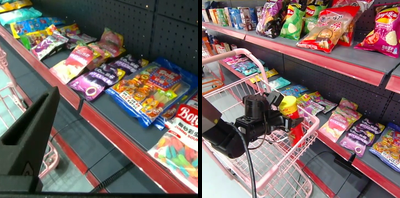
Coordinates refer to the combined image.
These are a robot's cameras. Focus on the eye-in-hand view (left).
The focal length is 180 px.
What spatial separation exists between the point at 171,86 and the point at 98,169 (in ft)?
1.650

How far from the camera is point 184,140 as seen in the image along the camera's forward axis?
0.366 metres

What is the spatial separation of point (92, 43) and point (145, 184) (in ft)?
1.934

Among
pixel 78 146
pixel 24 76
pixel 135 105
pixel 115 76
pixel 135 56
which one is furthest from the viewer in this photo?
pixel 24 76

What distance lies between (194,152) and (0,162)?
0.370m

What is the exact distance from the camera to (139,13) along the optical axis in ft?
1.867

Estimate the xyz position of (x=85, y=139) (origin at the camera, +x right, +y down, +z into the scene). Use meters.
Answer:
(-0.060, 0.198, 0.900)

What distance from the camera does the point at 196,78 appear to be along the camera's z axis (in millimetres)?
489

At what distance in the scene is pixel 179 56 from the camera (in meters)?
0.532

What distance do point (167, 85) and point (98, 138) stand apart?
0.510 m

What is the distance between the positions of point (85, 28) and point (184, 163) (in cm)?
72.3

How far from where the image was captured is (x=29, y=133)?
0.087 meters

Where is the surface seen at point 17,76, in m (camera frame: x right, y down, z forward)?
(-0.552, -0.154, 1.303)

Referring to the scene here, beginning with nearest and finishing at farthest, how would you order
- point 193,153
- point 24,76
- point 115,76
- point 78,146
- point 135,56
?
1. point 193,153
2. point 115,76
3. point 135,56
4. point 78,146
5. point 24,76

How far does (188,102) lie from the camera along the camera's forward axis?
0.456 meters

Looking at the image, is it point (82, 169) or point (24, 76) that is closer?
point (82, 169)

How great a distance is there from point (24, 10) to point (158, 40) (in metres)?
0.771

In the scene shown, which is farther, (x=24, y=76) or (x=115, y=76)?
(x=24, y=76)

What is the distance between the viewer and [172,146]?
1.214 feet

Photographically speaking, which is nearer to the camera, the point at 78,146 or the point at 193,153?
the point at 193,153

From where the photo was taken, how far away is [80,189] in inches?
32.64

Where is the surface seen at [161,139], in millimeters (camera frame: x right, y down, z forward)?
(136, 89, 383)

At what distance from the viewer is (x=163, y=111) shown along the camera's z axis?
0.422 metres
